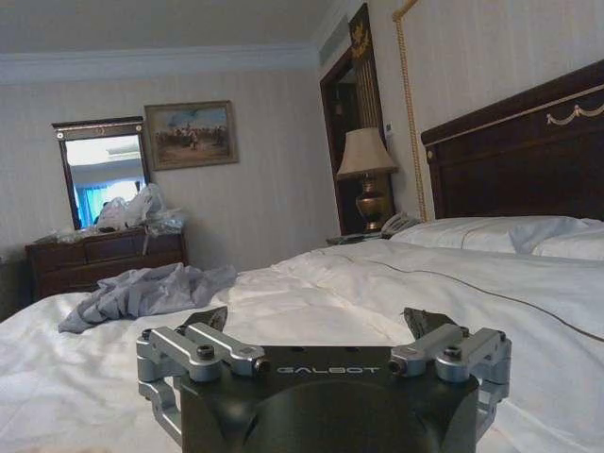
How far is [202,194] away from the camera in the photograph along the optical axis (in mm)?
3632

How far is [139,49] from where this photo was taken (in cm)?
339.4

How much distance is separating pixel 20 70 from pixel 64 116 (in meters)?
0.505

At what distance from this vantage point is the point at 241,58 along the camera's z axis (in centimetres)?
370.3

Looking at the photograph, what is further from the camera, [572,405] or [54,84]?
[54,84]

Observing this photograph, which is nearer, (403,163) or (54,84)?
(403,163)

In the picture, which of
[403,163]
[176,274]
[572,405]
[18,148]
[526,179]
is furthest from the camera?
[18,148]

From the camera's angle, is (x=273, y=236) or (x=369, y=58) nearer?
(x=369, y=58)

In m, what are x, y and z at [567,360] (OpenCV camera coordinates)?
(0.316, 0.155, 0.429)

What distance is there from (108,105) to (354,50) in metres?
2.277

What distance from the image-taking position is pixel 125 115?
343.6cm

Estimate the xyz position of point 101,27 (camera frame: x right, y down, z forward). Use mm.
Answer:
(-1584, -1618, 2942)

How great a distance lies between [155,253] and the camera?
9.995 feet

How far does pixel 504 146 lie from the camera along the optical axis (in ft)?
5.456

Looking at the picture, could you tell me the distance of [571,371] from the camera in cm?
40.8

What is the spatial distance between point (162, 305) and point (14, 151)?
308.4 centimetres

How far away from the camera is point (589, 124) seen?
1.298 meters

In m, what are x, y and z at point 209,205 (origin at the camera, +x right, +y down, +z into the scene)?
(-0.871, -0.230, 3.653)

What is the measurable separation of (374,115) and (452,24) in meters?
0.968

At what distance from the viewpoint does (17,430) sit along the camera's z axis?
52.6cm

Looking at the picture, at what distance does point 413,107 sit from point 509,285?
195.8 centimetres

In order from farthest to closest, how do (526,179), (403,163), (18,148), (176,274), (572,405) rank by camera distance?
(18,148), (403,163), (526,179), (176,274), (572,405)

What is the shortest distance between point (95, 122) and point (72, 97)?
0.310 m
